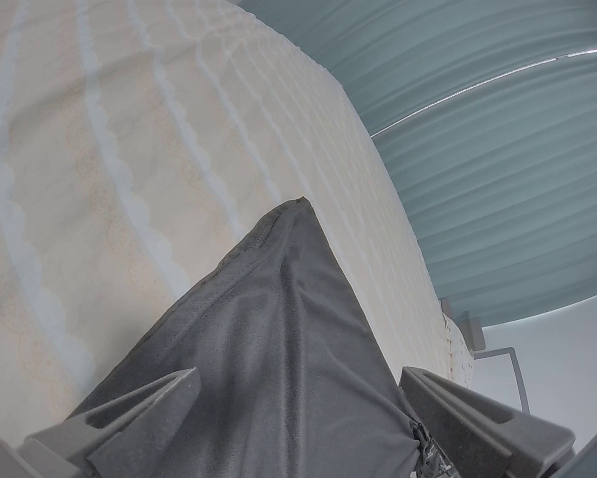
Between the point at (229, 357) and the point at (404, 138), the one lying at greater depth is the point at (404, 138).
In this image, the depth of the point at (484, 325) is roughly 1.42 m.
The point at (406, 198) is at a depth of 1.43 m.
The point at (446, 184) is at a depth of 1.27 m.
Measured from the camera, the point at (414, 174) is 1.35 m away.
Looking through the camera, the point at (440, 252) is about 1.43 m away.
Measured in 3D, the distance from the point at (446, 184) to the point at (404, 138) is 0.40 m.
